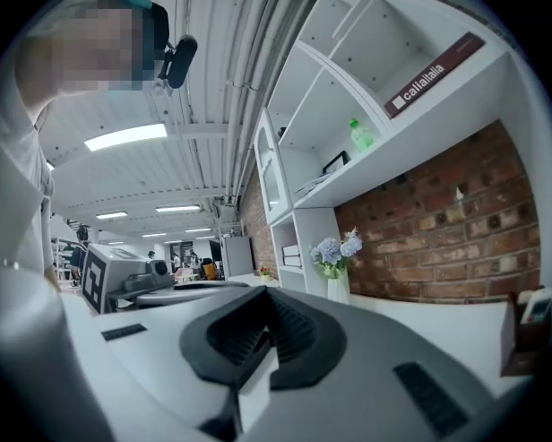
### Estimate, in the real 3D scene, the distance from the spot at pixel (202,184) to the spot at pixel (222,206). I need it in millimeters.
Around 918 mm

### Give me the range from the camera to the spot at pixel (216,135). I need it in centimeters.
Around 159.1 cm

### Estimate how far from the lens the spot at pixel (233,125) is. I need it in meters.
Around 1.324 m

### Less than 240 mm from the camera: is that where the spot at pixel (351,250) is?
No

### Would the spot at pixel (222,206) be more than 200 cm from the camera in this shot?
Yes

